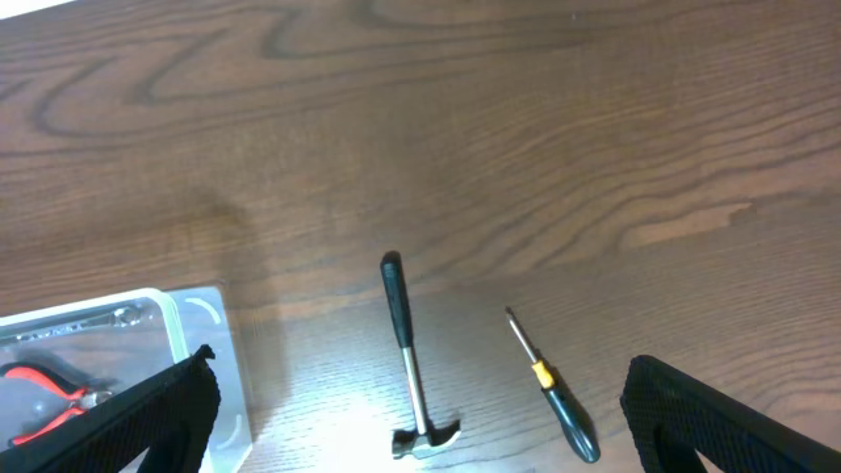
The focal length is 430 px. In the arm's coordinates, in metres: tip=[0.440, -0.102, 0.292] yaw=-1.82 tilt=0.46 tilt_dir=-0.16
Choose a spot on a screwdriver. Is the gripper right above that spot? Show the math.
Screwdriver: at (582, 442)
Where the gripper would land: (433, 281)
Error right in the image ≈ 0.134 m
Error up in the image ≈ -0.140 m
Image right, in the arm's axes = (cos(yaw), sin(yaw)) = (cos(-1.82), sin(-1.82)) = (-0.247, -0.969)
Image up, in the arm's axes = (-sin(yaw), cos(yaw)) = (0.969, -0.247)
Move = error right * image right + error up * image up = 0.134 * (-0.247, -0.969) + (-0.140) * (0.969, -0.247) = (-0.169, -0.095) m
Target = tip + move = (0.440, -0.102) + (-0.169, -0.095) = (0.271, -0.197) m
Distance to move = sqrt((-0.169)^2 + (-0.095)^2) = 0.194 m
Lined up (within 0.02 m)? 0.194 >= 0.02, so no
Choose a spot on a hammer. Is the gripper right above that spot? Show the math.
Hammer: at (425, 440)
Where the gripper would land: (433, 281)
Error right in the image ≈ -0.007 m
Error up in the image ≈ -0.146 m
Image right, in the arm's axes = (cos(yaw), sin(yaw)) = (cos(-1.82), sin(-1.82)) = (-0.247, -0.969)
Image up, in the arm's axes = (-sin(yaw), cos(yaw)) = (0.969, -0.247)
Move = error right * image right + error up * image up = -0.007 * (-0.247, -0.969) + (-0.146) * (0.969, -0.247) = (-0.140, 0.043) m
Target = tip + move = (0.440, -0.102) + (-0.140, 0.043) = (0.300, -0.059) m
Distance to move = sqrt((-0.140)^2 + 0.043^2) = 0.146 m
Lined up (within 0.02 m)? 0.146 >= 0.02, so no
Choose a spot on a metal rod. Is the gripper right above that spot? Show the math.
Metal rod: at (418, 406)
Where the gripper would land: (433, 281)
Error right in the image ≈ -0.013 m
Error up in the image ≈ -0.116 m
Image right, in the arm's axes = (cos(yaw), sin(yaw)) = (cos(-1.82), sin(-1.82)) = (-0.247, -0.969)
Image up, in the arm's axes = (-sin(yaw), cos(yaw)) = (0.969, -0.247)
Move = error right * image right + error up * image up = -0.013 * (-0.247, -0.969) + (-0.116) * (0.969, -0.247) = (-0.109, 0.041) m
Target = tip + move = (0.440, -0.102) + (-0.109, 0.041) = (0.331, -0.061) m
Distance to move = sqrt((-0.109)^2 + 0.041^2) = 0.116 m
Lined up (within 0.02 m)? 0.116 >= 0.02, so no
